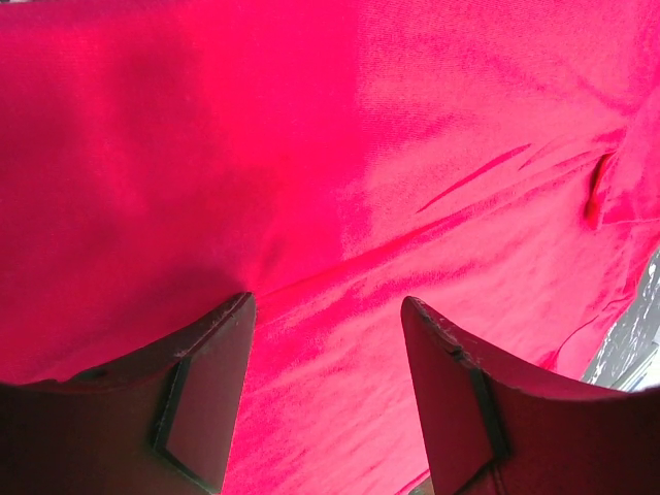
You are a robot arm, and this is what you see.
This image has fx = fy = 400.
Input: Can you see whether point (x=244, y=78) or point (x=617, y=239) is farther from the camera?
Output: Point (x=617, y=239).
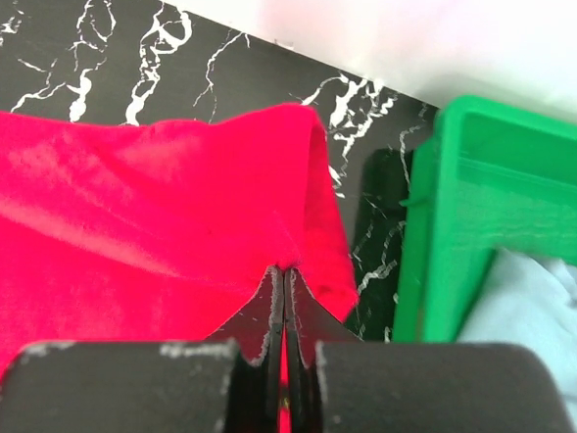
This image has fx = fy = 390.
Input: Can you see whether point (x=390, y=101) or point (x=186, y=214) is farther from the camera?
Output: Point (x=390, y=101).
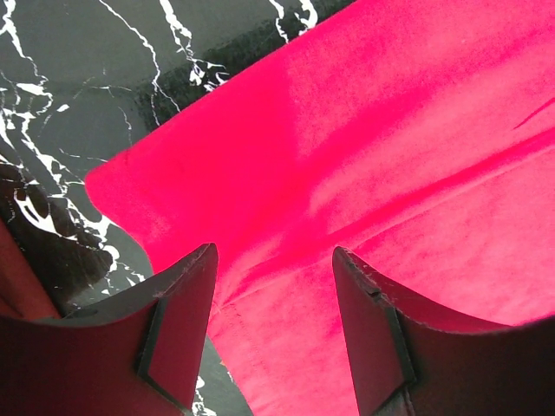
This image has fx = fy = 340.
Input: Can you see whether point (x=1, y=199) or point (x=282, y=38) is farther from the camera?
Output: Point (x=1, y=199).
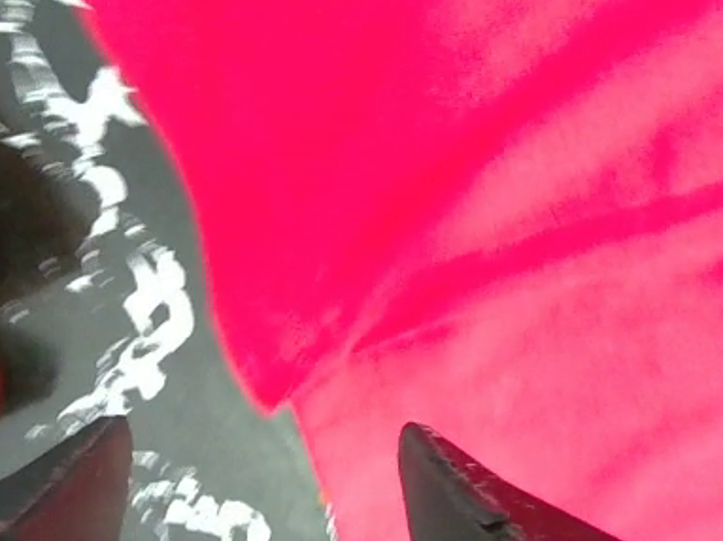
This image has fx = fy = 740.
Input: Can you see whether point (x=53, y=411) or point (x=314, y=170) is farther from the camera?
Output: Point (x=53, y=411).
